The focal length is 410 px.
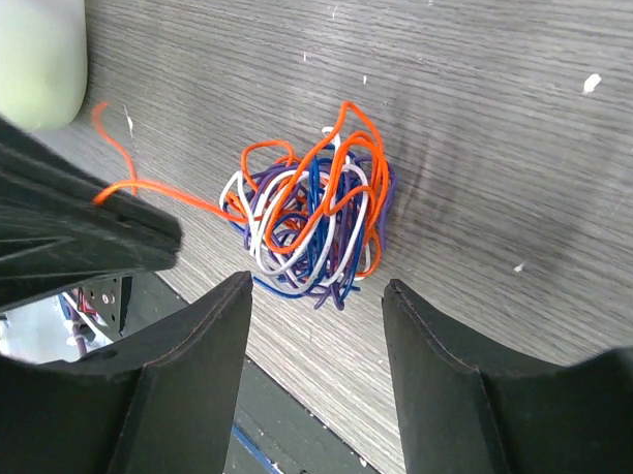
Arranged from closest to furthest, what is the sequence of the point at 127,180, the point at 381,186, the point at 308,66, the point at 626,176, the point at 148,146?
the point at 626,176, the point at 381,186, the point at 308,66, the point at 148,146, the point at 127,180

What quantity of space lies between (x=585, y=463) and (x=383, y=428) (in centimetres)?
16.7

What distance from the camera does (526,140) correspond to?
131mm

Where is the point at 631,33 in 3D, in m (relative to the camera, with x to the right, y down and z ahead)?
(0.088, -0.057, 0.110)

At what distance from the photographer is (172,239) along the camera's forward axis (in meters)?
0.154

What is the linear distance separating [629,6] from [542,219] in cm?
6.3

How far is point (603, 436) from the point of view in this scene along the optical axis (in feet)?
0.125

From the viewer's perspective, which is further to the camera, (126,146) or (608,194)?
(126,146)

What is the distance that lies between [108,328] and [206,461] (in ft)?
1.032

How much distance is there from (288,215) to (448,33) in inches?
3.40

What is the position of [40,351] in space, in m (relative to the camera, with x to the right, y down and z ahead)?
(-0.361, 0.150, 0.531)

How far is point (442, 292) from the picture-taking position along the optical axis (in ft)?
0.527

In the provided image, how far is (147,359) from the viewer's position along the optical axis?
72mm

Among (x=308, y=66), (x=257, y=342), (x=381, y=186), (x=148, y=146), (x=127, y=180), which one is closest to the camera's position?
(x=381, y=186)

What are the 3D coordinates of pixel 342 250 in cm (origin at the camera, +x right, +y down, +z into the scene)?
(1.0, 0.5, 14.6)

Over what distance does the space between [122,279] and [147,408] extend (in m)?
0.291

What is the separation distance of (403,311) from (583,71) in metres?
0.090

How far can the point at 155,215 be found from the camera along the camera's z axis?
0.498ft

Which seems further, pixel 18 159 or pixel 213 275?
pixel 213 275

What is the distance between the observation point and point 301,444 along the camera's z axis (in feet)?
0.767

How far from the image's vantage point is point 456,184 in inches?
5.87

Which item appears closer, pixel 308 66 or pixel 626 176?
pixel 626 176

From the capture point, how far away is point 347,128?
175 mm
